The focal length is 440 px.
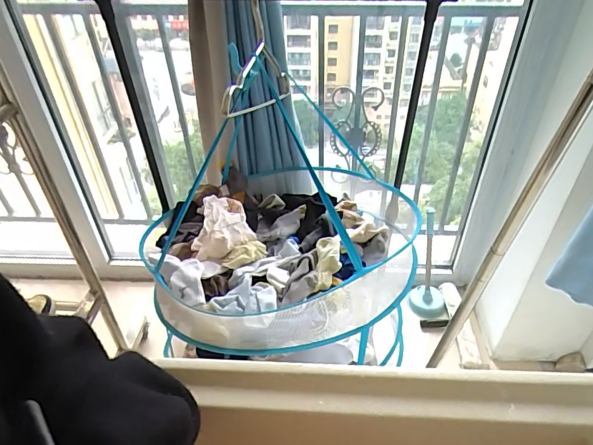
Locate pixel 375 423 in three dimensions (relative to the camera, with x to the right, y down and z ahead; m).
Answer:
(0.078, 0.201, 0.437)

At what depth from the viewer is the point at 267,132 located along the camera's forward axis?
1143mm

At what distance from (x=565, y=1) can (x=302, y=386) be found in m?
1.208

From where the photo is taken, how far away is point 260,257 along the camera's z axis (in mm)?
978

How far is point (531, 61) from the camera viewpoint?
125.3 cm

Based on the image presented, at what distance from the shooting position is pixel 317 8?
137.6cm

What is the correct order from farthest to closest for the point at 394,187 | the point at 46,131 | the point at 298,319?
the point at 46,131 → the point at 394,187 → the point at 298,319

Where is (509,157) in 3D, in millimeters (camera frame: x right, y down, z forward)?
(708, -218, 1456)

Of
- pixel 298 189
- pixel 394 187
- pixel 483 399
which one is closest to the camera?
pixel 483 399

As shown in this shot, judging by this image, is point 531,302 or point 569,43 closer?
point 569,43

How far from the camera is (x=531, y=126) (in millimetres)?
1382

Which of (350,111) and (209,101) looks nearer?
(209,101)

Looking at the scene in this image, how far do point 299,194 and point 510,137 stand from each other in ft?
2.441

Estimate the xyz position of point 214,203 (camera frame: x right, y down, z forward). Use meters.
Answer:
(-0.201, -0.047, 1.080)

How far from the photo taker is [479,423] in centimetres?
42.6

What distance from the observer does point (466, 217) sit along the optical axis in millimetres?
1716

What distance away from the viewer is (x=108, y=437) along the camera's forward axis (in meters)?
0.289

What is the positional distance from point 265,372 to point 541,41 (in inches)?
48.81

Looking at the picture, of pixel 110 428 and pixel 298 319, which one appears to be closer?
pixel 110 428

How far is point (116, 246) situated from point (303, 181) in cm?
112.0

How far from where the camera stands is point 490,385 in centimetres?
44.0

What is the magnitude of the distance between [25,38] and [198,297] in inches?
45.24

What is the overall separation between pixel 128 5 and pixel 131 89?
15.45 inches
